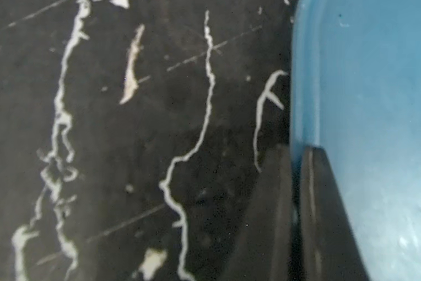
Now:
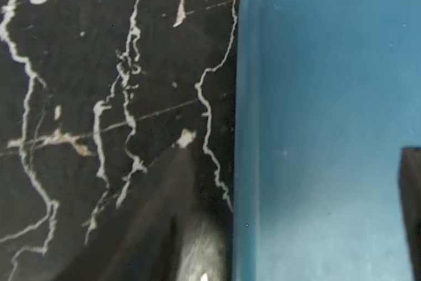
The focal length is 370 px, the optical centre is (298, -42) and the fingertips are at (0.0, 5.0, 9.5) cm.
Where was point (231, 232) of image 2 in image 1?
out of view
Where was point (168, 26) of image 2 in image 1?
[113, 103]
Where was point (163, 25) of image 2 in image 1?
[105, 104]
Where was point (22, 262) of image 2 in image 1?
out of view
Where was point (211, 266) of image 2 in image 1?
out of view
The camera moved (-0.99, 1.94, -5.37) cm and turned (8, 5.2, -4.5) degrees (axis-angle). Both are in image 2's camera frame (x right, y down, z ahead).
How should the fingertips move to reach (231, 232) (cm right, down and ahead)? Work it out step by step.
Same point in image 1: out of view, so can't triangulate
Depth ~ 12.8 cm
Right of the camera ~ -2.3 cm
Down from the camera ~ 8.9 cm
Offset = (right, down, depth) - fingertips = (-2.3, 8.9, 12.8) - (0.0, 5.0, 9.5) = (-2.3, 3.9, 3.3) cm
Between the fingers? no
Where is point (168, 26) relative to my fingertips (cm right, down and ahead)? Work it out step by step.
Same point in image 1: (113, 103)
Lens distortion: small
Without the rotation = (113, 103) rotated by (-8, -5.2, 4.5) degrees = (40, 158)
Parallax in y = 158 - 26 = 132 px
Pixels from centre = 158 - (-42) = 200 px
Depth = (focal length * move down - pixels from centre * move ahead) / parallax = (370 * 1.94 - 200 * (-5.37)) / 132 = (717.8 - (-1074)) / 132 = 1791.8 / 132 = 13.6 cm
Right of the camera ~ -4.8 cm
Down from the camera ~ 2.3 cm
Offset = (right, down, depth) - fingertips = (-4.8, 2.3, 13.6) - (0.0, 5.0, 9.5) = (-4.8, -2.7, 4.1) cm
Between the fingers? no
